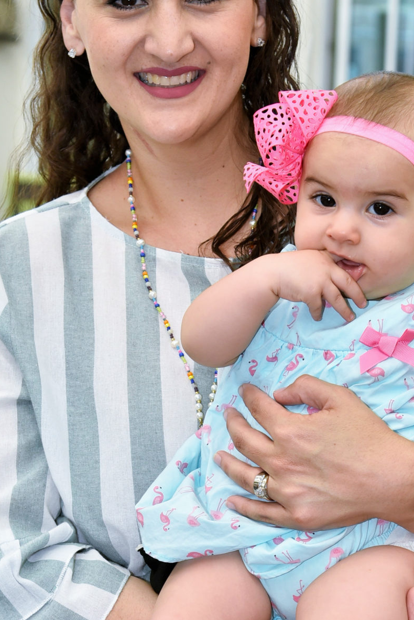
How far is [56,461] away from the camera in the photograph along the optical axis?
142 cm

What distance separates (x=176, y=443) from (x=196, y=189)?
0.91 feet

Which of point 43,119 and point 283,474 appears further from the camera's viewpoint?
point 43,119

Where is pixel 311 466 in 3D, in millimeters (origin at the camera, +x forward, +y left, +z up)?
(1291, -97, -146)

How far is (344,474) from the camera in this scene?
128 cm

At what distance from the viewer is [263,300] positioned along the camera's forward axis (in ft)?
4.37

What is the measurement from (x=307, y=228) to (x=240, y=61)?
0.20 m

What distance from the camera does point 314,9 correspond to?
6.06m

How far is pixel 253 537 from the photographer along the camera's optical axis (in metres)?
1.33

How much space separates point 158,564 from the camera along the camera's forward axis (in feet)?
4.70

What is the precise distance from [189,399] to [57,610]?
271 mm

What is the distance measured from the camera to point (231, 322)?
1.35m

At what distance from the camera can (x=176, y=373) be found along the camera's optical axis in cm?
147

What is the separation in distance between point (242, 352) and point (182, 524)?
0.19 meters

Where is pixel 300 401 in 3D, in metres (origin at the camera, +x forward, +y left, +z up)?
(1.37, -0.09, -0.09)

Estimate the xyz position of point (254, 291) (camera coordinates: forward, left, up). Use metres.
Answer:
(1.33, -0.05, 0.02)

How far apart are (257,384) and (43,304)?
233 millimetres

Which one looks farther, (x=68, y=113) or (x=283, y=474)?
(x=68, y=113)

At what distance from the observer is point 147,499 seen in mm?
1384

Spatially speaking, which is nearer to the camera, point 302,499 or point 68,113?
point 302,499

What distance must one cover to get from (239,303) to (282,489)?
7.2 inches
